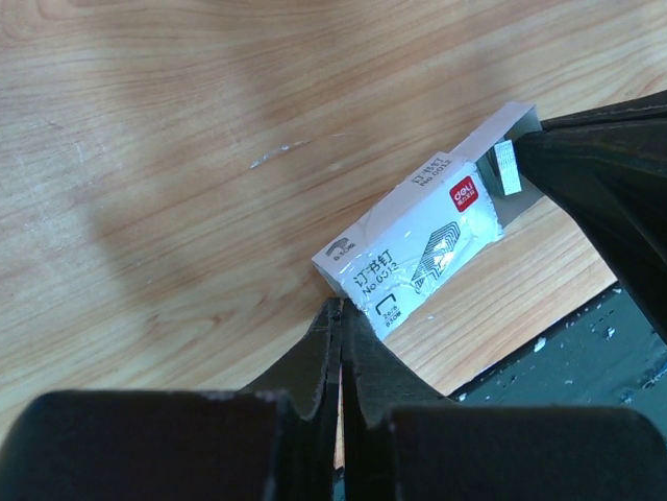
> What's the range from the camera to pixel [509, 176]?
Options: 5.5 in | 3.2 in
5.5 in
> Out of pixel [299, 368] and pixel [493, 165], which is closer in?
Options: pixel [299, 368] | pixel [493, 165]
pixel [299, 368]
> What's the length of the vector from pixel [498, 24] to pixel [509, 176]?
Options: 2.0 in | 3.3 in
2.0 in
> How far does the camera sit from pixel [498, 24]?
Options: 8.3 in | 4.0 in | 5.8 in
5.8 in
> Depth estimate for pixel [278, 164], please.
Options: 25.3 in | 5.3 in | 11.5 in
5.3 in
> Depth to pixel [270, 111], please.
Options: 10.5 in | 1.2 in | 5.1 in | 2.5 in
5.1 in
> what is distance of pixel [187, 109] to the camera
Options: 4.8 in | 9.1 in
4.8 in
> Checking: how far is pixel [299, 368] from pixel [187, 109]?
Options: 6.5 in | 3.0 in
3.0 in
